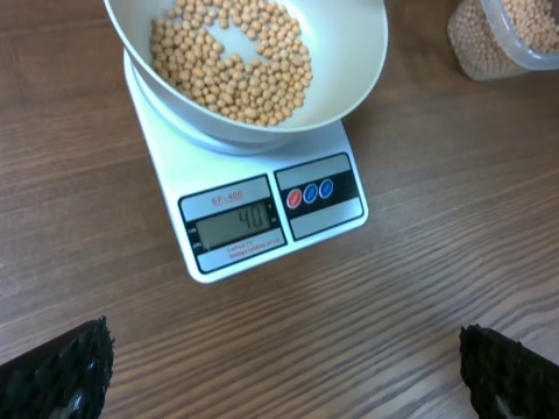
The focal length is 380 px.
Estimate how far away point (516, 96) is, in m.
0.430
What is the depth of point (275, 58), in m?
0.276
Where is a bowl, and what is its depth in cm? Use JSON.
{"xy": [345, 25], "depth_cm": 26.7}
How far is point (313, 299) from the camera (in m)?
0.299
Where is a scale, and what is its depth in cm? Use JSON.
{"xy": [260, 201], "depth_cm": 27.8}
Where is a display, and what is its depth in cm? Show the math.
Pixel: (236, 225)
Edges: (199, 237), (267, 214)
Apparent size = √((267 − 199)² + (237 − 214)²) = 72 px
True size ≈ 5.1 cm
Depth = focal length × true size / apparent size = 380 × 5.1 / 72 = 26.9 cm
